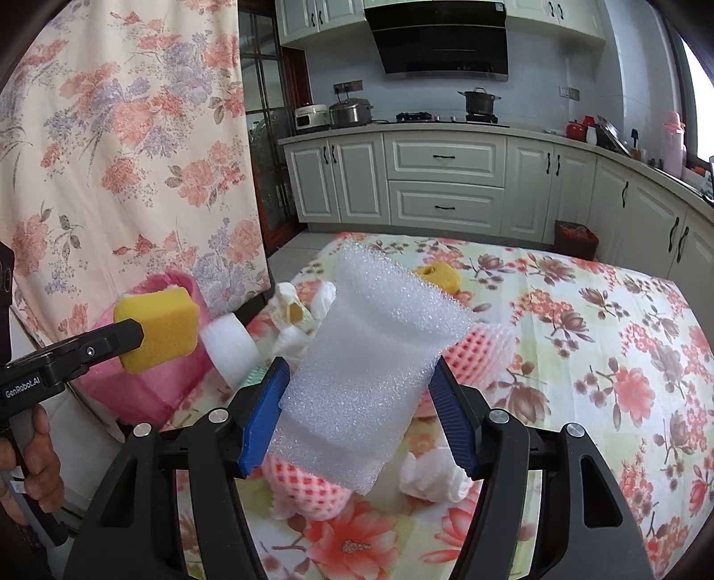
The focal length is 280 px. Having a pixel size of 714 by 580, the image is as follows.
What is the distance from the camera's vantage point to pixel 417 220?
5.718 ft

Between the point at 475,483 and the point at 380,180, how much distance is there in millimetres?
1746

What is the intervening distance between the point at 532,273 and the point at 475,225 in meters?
1.345

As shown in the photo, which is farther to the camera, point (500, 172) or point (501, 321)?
point (500, 172)

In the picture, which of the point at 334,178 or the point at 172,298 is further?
the point at 334,178

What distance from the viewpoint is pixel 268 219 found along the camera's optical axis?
6.991 feet

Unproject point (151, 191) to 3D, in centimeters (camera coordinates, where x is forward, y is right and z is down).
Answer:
(41.8, -42.5, -21.3)

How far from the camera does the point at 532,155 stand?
1181mm

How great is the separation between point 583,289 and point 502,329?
0.881 ft

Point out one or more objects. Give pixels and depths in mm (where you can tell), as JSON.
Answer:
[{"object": "crumpled white tissue", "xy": [432, 478], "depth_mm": 153}, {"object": "floral curtain", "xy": [111, 156]}, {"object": "bin", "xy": [147, 383], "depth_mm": 241}, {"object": "floral table", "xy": [602, 401]}, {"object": "white foam sheet", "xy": [370, 370], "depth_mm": 103}]

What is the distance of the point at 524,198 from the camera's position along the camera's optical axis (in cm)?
135.5

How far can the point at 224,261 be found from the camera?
654 mm

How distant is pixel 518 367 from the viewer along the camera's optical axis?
259 mm

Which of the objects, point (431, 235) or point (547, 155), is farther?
point (431, 235)

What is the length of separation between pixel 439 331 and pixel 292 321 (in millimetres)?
232

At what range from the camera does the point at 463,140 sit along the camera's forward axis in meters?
1.316

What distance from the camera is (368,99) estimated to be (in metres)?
1.794

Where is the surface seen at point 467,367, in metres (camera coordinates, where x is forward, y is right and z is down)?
(0.206, 0.088, 0.059)
